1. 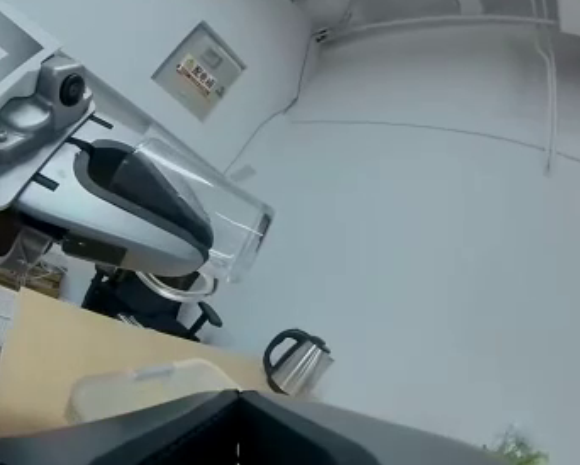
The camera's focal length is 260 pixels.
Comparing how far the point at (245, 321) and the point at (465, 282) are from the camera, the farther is the point at (245, 321).
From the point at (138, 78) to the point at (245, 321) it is 168 cm.
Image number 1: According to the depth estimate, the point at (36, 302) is 36 cm from the camera.
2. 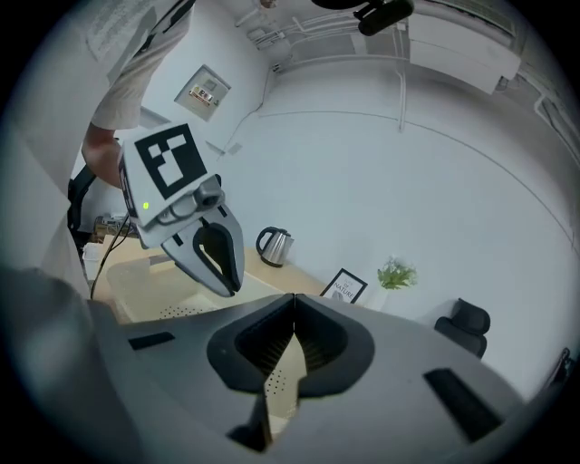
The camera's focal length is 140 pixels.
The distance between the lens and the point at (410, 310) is 65 cm.
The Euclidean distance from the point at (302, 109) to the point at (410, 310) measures 207 cm.
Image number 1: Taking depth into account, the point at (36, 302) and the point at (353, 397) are 111 cm apart.
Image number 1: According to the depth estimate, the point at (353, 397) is 92 cm from the camera.
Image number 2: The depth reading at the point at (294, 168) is 120 cm.
